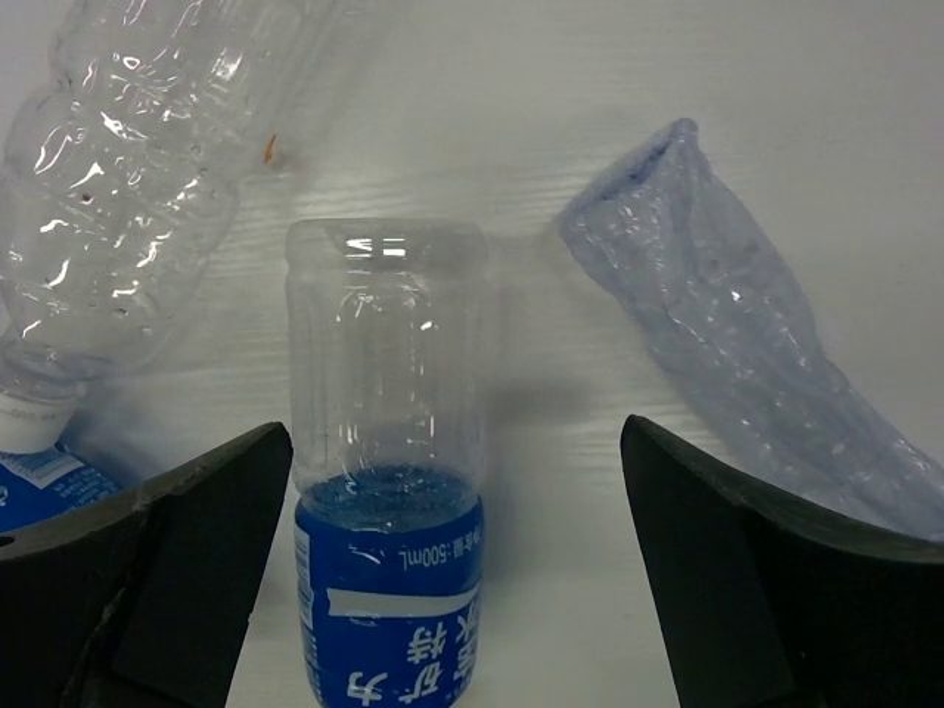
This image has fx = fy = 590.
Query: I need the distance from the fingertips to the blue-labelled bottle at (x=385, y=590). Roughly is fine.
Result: Distance from the fingertips to the blue-labelled bottle at (x=385, y=590): 6 centimetres.
